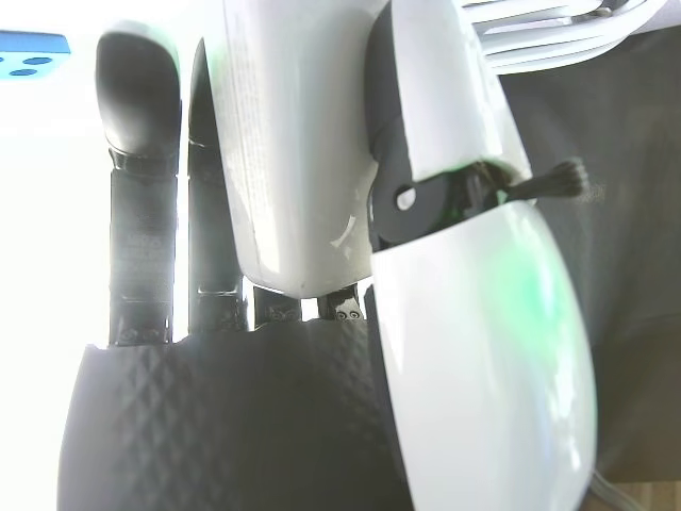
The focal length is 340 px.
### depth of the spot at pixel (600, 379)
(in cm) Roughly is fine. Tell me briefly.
From the lens, the spot at pixel (600, 379) is about 74 centimeters away.

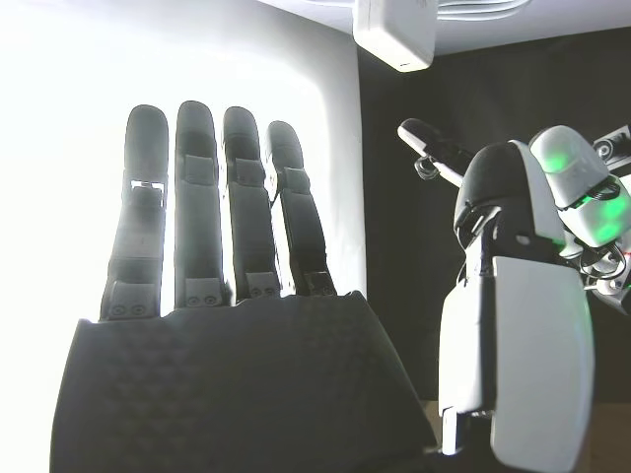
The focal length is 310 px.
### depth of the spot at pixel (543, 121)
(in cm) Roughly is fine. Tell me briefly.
From the lens, the spot at pixel (543, 121) is about 67 centimeters away.

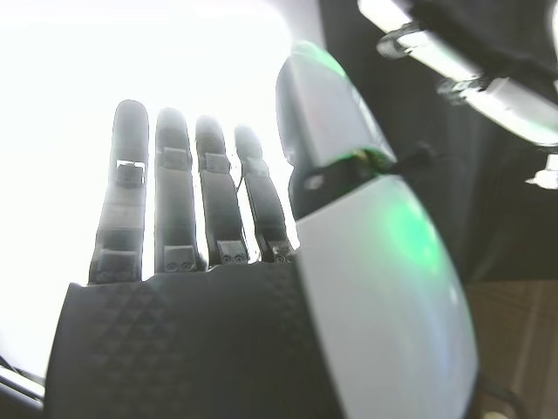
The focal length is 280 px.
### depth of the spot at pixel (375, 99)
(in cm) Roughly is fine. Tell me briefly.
From the lens, the spot at pixel (375, 99) is about 74 centimeters away.

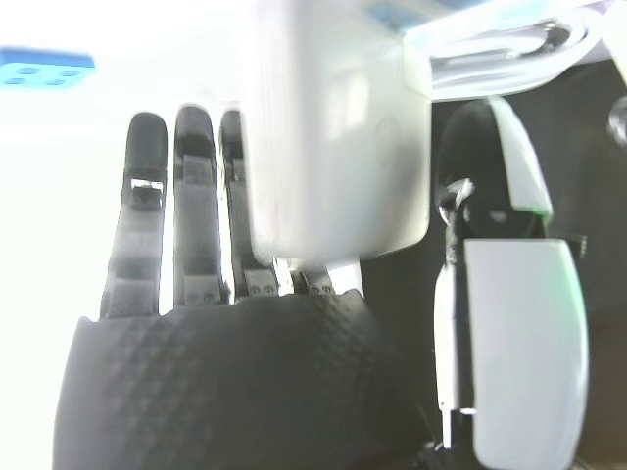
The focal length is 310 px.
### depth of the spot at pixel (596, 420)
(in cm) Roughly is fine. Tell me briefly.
From the lens, the spot at pixel (596, 420) is about 72 centimeters away.

